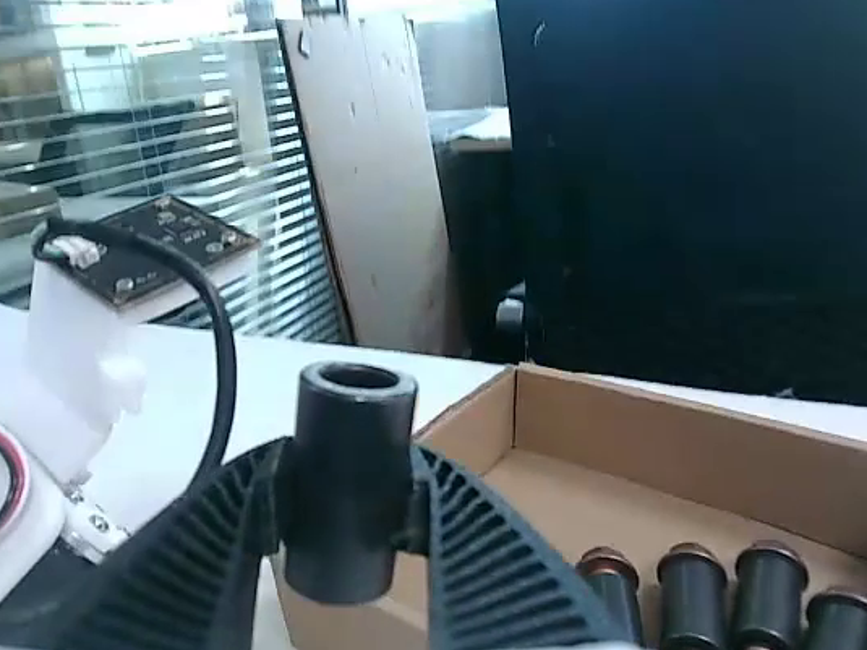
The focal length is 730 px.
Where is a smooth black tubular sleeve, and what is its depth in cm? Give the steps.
Pixel: (349, 487)
Edge pixels: (290, 477), (408, 493)
Size in the image = sqrt((408 - 290)^2 + (493 - 477)^2) = 119 px
Real size ≈ 2.0 cm
Distance = focal length * real size / size in the image = 730 * 2.0 / 119 = 12.3 cm
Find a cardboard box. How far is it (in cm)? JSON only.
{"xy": [634, 470], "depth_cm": 31.0}
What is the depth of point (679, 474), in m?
0.30
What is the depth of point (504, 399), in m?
0.34
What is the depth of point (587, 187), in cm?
68.3
